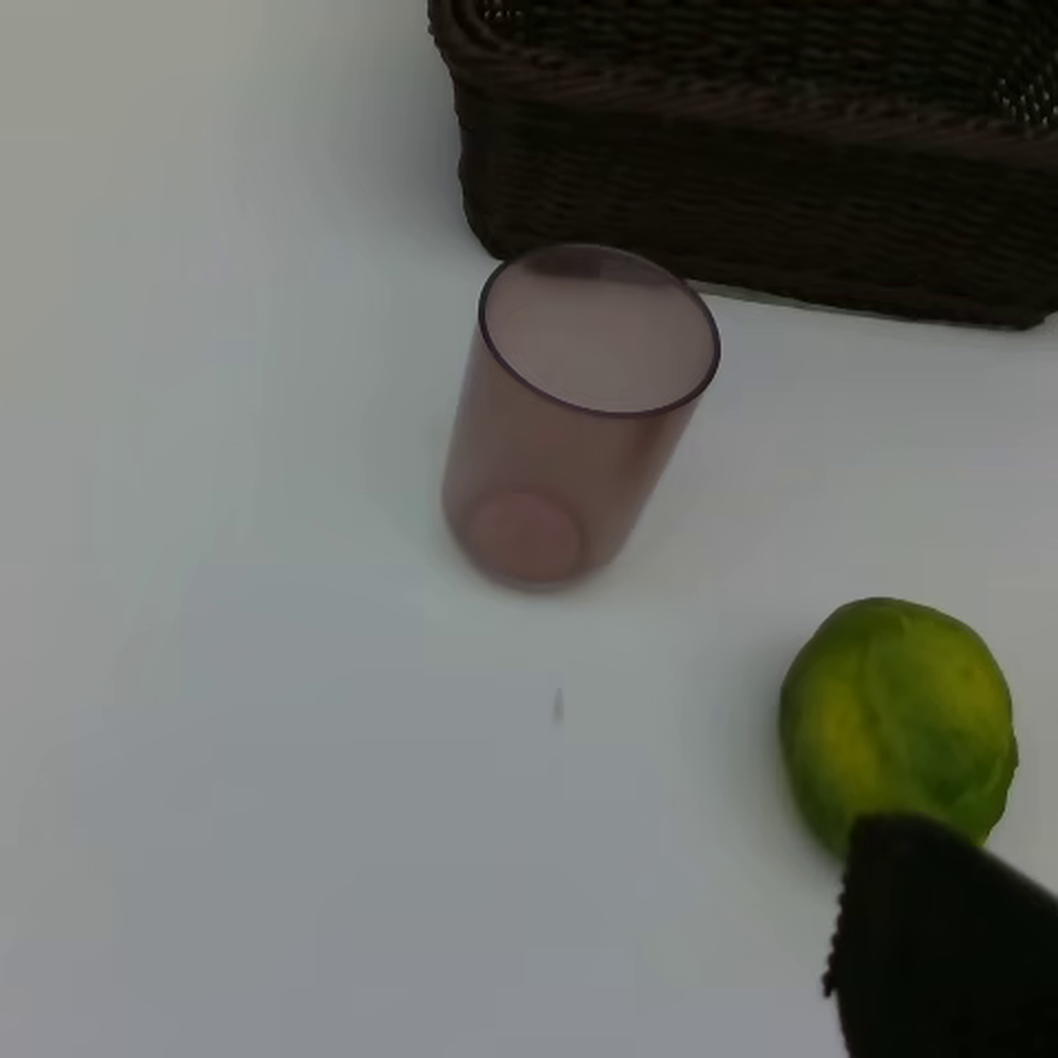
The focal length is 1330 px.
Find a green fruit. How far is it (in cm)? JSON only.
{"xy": [893, 704], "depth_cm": 36.3}
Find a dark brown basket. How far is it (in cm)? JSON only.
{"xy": [840, 153], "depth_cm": 45.9}
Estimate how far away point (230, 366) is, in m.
0.480
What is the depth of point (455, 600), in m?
0.431
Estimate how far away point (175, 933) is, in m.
0.358
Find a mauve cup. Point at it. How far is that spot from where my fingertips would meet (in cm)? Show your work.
Where the fingertips would meet: pixel (401, 864), depth ≈ 12.4 cm
Mauve cup: pixel (596, 351), depth ≈ 40.5 cm
Ahead = object depth - fingertip depth = 40.5 - 12.4 = 28.1 cm
Right of the fingertips ≈ 6.7 cm
Down from the fingertips ≈ -8.7 cm
Distance = √(ahead² + right² + down²) = √(28.1² + 6.7² + (-8.7)²) = 30.2 cm
